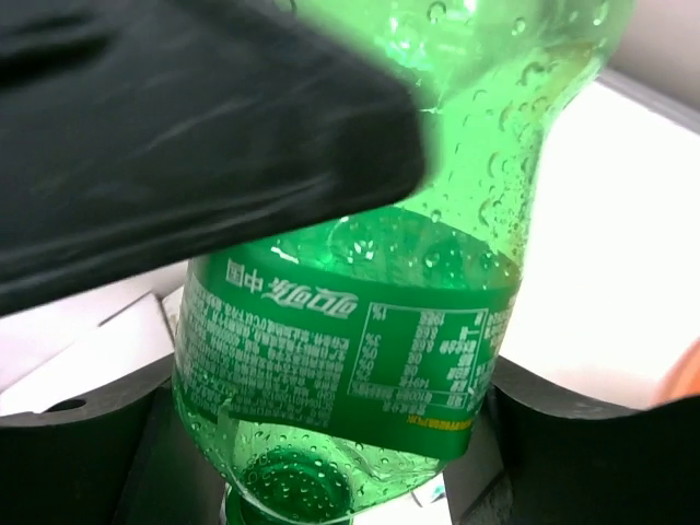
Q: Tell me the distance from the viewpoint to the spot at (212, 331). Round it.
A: It's about 7 centimeters away.
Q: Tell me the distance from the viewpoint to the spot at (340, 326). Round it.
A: Roughly 7 centimeters from the viewpoint.
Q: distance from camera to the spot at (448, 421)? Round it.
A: 8 centimeters.
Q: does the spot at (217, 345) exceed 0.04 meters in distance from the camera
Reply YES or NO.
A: YES
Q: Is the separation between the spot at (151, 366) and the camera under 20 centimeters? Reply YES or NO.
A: YES
